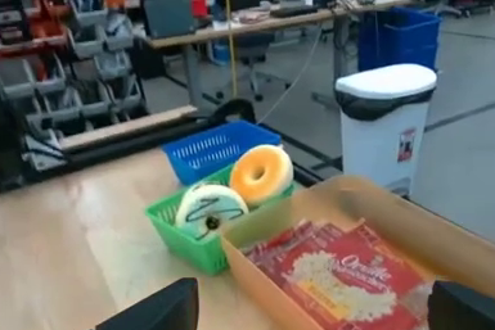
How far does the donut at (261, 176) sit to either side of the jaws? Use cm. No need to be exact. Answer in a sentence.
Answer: Relative to the jaws, the side-to-side position of the donut at (261, 176) is 2 centimetres to the left.
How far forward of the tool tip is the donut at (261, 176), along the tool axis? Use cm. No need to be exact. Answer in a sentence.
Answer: Along the gripper's pointing direction, the donut at (261, 176) lies ahead of the fingertips by 40 centimetres.
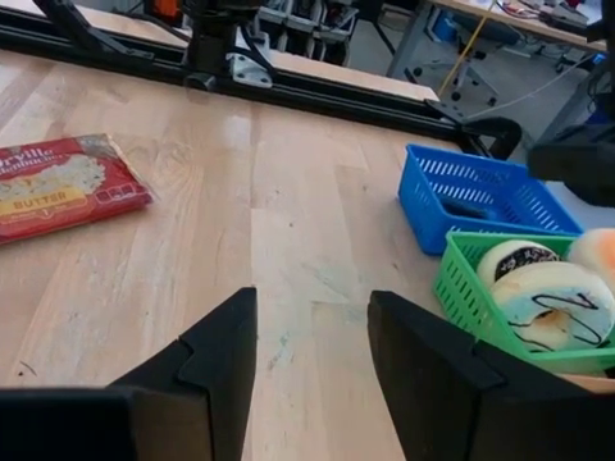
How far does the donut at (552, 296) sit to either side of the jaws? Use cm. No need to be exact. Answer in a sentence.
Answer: Relative to the jaws, the side-to-side position of the donut at (552, 296) is 18 centimetres to the right.
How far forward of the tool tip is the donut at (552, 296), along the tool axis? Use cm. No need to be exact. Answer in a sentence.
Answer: Along the gripper's pointing direction, the donut at (552, 296) lies ahead of the fingertips by 15 centimetres.
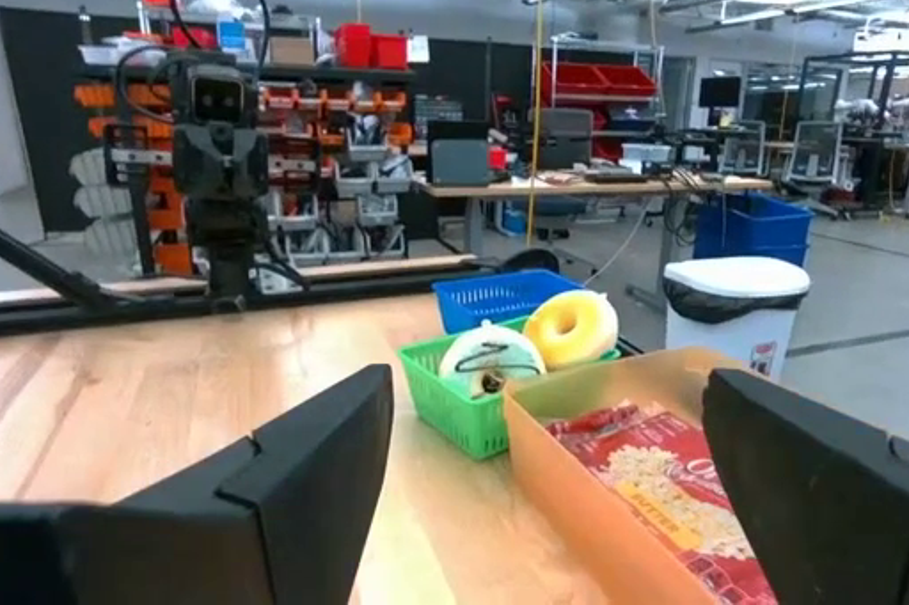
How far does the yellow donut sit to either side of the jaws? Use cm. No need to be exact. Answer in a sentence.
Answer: Relative to the jaws, the side-to-side position of the yellow donut is 6 centimetres to the right.
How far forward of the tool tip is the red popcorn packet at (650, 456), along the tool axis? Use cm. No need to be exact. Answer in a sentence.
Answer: Along the gripper's pointing direction, the red popcorn packet at (650, 456) lies ahead of the fingertips by 21 centimetres.
